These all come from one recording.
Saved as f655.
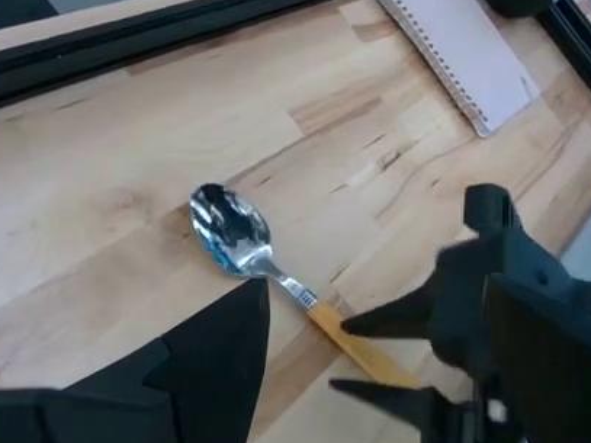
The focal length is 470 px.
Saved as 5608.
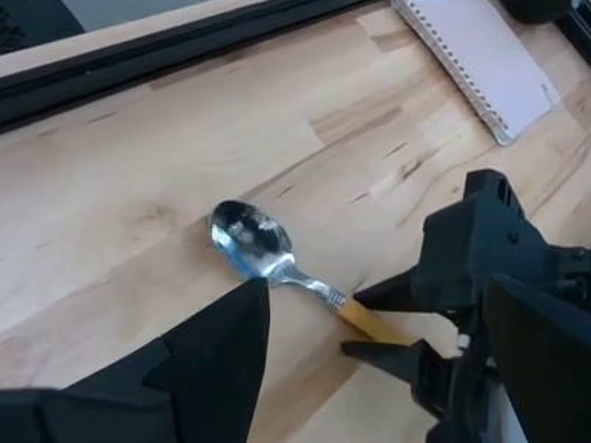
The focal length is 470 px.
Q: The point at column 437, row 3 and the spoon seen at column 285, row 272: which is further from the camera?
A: the point at column 437, row 3
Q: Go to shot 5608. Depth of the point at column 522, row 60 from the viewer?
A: about 19.1 in
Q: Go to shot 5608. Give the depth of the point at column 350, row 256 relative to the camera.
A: about 12.8 in
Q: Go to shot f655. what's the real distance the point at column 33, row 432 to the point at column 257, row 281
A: about 2.9 in
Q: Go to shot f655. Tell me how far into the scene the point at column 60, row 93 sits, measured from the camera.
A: about 11.3 in
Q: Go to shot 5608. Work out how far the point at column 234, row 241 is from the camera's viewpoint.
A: about 11.4 in
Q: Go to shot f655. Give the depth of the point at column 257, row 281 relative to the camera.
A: about 4.3 in
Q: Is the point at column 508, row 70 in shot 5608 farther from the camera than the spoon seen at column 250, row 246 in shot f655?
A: yes
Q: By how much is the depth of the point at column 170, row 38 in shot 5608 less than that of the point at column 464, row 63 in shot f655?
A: 5.1 in
